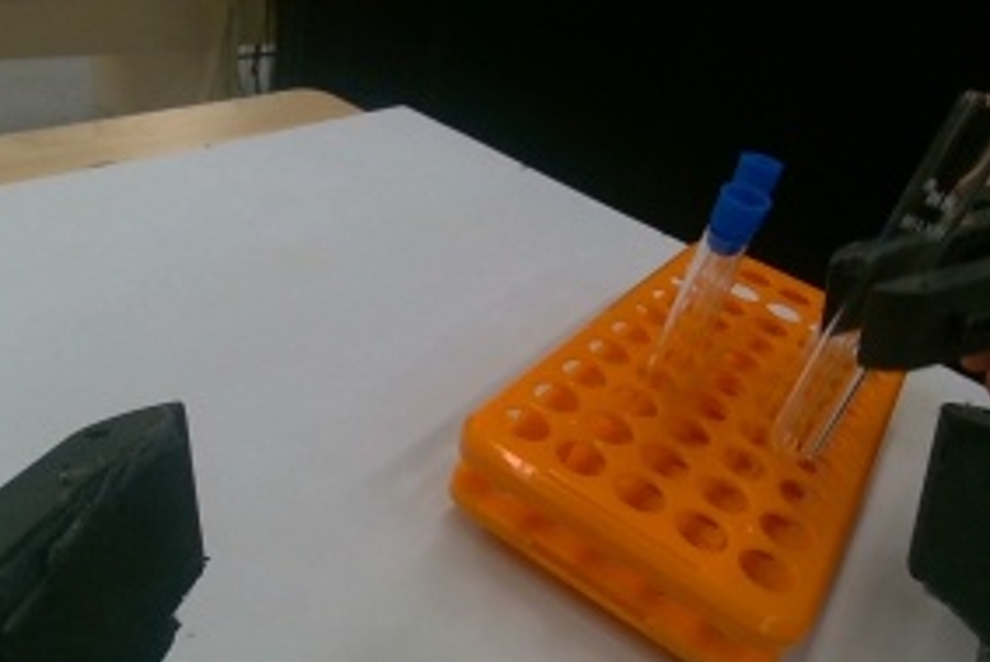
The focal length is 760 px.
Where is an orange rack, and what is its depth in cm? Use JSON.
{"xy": [620, 474], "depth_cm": 25.3}
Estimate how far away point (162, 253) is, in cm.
38.6
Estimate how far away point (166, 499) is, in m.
0.081
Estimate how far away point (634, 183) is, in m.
1.182
